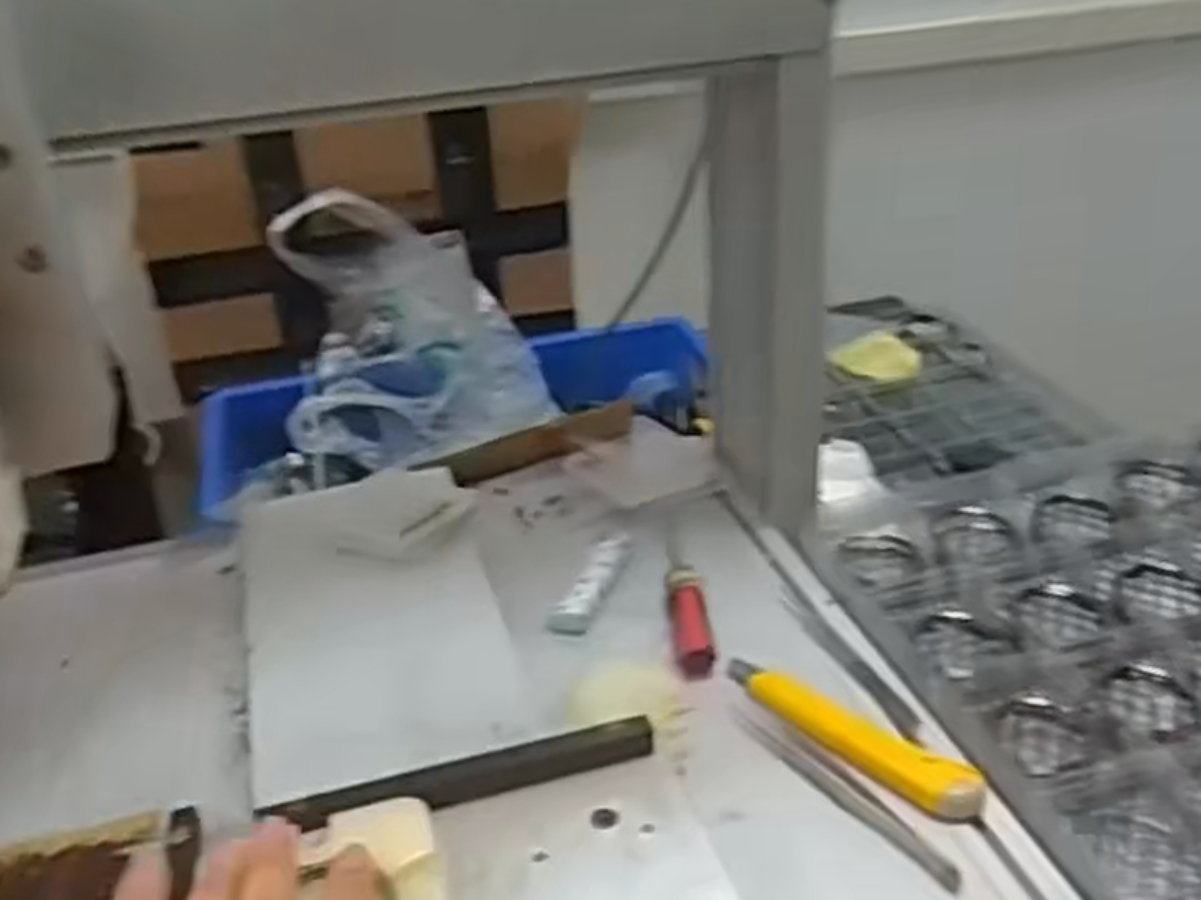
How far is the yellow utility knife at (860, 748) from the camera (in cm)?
50.1
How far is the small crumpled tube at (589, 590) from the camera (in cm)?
61.8
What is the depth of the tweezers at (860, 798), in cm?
47.2
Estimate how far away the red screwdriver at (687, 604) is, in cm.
59.6
